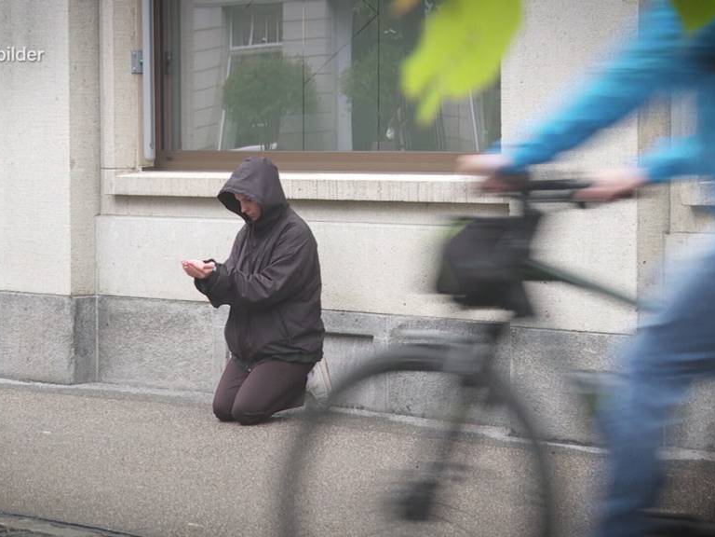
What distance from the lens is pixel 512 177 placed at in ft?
20.4

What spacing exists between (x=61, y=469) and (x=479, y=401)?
6.95m

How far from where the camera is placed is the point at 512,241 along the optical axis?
6232 mm

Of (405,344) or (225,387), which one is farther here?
(225,387)

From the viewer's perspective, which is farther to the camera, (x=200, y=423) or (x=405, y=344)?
(x=200, y=423)

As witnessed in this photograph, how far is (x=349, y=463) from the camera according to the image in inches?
261

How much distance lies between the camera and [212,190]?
17629mm

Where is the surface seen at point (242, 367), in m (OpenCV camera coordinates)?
(-0.65, 0.56, 15.83)

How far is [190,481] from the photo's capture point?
12.4m

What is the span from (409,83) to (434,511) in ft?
9.94

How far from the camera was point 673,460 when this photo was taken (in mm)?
6120

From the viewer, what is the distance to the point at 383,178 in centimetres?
1625

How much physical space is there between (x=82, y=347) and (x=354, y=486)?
11825 millimetres

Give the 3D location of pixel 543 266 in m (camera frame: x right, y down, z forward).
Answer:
(0.41, -0.01, 6.26)

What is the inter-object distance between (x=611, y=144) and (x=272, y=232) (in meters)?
2.39

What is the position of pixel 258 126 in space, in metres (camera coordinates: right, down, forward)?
(-0.66, -0.95, 18.73)

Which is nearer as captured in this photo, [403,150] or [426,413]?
[426,413]

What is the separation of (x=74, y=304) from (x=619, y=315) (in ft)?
17.4

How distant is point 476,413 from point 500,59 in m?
3.07

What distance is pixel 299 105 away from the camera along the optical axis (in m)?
18.3

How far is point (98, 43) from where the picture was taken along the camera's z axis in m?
18.4
